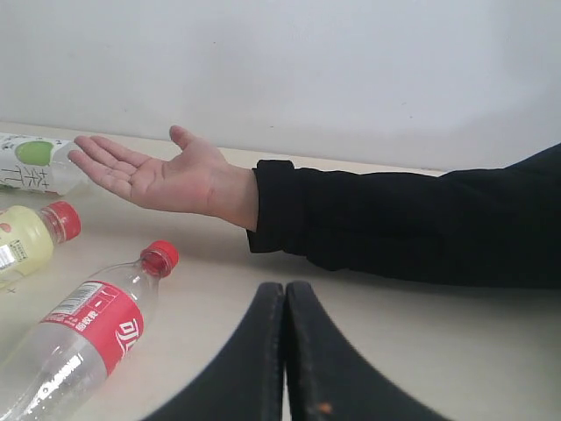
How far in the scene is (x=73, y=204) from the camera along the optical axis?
0.544 m

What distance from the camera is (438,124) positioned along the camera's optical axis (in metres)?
0.652

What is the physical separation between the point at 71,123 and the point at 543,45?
2.408 ft

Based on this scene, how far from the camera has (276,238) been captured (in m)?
0.390

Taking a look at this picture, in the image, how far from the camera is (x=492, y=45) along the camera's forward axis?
59.2 centimetres

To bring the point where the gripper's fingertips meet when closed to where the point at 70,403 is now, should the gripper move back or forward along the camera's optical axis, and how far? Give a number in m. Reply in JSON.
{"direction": "forward", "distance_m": 0.152}

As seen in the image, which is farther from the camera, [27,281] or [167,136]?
[167,136]

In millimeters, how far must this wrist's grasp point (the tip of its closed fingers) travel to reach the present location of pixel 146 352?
263

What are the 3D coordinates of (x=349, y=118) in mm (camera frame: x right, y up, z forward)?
(108, 115, 667)

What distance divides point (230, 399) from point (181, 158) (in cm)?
38.7

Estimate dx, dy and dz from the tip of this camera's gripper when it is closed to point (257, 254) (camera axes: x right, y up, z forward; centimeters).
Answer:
(-2.6, -3.3, 34.8)

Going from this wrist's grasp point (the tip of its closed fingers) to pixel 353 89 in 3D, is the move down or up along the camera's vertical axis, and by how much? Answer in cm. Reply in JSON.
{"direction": "up", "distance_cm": 18.8}

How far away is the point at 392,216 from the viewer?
1.235 feet

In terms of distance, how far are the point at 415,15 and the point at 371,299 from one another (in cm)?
39.9

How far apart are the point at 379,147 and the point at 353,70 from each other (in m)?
0.128

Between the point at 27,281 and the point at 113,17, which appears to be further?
the point at 113,17

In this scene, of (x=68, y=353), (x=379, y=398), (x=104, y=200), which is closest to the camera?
(x=379, y=398)

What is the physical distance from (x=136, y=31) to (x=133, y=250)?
367mm

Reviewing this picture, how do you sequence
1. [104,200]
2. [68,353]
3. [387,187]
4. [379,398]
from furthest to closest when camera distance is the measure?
[104,200]
[387,187]
[68,353]
[379,398]

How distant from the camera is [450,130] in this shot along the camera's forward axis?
65.4 cm

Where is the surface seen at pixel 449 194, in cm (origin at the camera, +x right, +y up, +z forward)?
(14.8, -0.1, 37.9)

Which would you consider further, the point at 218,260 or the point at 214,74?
the point at 214,74

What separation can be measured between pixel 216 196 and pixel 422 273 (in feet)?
0.649

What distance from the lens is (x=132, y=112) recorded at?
0.718 meters

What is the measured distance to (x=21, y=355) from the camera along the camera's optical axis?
0.278 meters

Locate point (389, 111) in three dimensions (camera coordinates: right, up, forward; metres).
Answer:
(0.166, 0.123, 0.653)

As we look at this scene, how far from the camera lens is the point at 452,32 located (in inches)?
23.34
